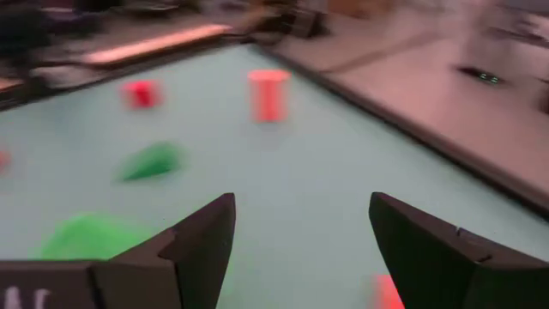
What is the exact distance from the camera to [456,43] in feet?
8.425

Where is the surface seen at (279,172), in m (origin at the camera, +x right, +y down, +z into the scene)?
(0.004, 0.017, 0.292)

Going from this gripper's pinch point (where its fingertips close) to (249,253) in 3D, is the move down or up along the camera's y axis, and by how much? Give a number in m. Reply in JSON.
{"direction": "down", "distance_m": 0.062}

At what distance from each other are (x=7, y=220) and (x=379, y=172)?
0.363 metres

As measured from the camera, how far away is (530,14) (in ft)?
5.838

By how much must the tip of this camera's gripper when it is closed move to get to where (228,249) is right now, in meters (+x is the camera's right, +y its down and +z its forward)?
(-0.027, 0.013, -0.015)

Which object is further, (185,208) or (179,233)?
(185,208)

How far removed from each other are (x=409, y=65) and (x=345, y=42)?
0.675 m

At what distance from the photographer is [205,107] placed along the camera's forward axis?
379 millimetres

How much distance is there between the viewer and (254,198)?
0.880ft

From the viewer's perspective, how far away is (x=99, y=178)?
292 millimetres

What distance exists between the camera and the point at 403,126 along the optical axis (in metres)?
0.311

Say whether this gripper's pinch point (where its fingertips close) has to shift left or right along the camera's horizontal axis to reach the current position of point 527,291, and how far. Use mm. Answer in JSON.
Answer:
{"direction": "right", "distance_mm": 32}

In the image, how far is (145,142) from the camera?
0.331 metres

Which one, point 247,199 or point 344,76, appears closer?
point 247,199

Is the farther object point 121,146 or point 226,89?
point 226,89

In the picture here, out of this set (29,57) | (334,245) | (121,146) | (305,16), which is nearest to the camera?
(334,245)

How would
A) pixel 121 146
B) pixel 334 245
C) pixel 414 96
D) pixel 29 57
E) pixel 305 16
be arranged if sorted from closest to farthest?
pixel 334 245 < pixel 121 146 < pixel 29 57 < pixel 414 96 < pixel 305 16

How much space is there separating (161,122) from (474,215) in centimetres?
35.9

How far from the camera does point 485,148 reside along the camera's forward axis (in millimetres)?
1549

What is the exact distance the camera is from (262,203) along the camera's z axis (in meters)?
0.264

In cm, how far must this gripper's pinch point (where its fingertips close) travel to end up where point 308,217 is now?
14.8

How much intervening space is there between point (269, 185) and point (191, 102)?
0.190 meters

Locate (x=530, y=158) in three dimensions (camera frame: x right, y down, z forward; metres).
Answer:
(1.375, 0.014, 1.477)

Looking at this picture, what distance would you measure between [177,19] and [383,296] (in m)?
3.592

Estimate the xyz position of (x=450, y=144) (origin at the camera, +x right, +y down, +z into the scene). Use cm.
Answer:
(18.0, -1.2, 28.2)

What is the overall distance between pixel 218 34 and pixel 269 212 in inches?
16.76
